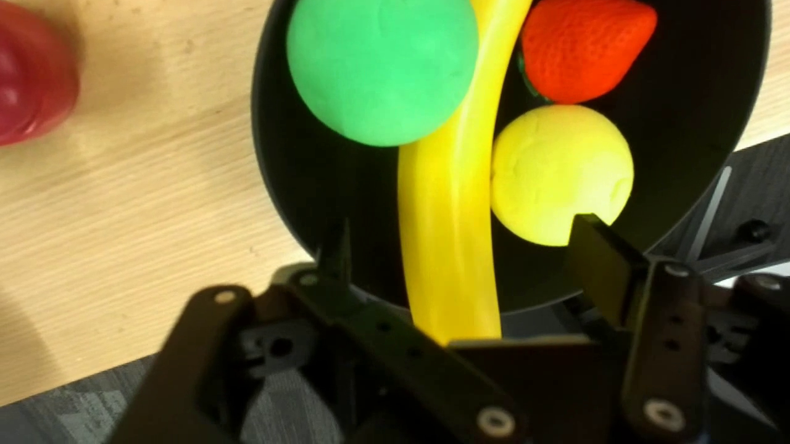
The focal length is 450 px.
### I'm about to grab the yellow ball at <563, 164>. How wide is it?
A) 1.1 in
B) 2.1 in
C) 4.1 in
B) 2.1 in

